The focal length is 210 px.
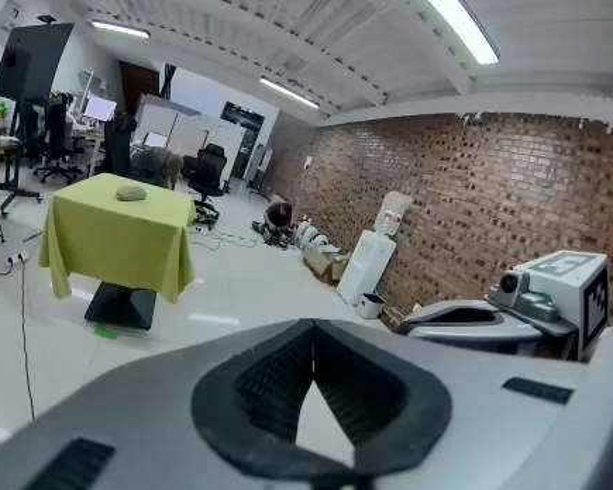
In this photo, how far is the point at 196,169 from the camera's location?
3.01 m

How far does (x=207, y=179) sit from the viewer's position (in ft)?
10.46

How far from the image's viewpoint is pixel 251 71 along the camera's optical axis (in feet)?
10.47

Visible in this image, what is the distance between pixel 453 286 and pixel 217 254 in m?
2.38

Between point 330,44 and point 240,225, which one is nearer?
point 330,44

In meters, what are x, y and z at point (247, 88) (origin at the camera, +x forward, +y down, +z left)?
(3.672, -3.294, 1.281)

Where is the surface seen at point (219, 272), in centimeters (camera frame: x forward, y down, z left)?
(196.7, 27.5, 83.7)

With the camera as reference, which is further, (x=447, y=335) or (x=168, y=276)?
(x=168, y=276)

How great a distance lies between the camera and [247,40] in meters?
2.34

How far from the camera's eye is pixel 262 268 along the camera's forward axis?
2416 mm

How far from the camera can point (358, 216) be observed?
292.4 cm

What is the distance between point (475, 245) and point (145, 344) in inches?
95.79

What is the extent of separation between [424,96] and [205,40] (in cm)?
385.4

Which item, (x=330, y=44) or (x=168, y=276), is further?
(x=330, y=44)

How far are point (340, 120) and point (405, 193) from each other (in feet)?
8.25

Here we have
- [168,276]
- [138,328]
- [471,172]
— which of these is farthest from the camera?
[471,172]

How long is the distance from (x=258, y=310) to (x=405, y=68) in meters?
3.15

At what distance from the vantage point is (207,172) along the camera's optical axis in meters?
3.16

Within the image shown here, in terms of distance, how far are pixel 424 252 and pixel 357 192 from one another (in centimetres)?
145.8

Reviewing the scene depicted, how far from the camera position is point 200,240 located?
2395mm

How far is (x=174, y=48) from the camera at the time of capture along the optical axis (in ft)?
8.81

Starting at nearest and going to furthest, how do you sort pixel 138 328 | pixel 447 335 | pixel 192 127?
pixel 447 335 < pixel 138 328 < pixel 192 127

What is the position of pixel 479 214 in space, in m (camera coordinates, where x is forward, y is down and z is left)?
(1.519, -0.224, -1.504)
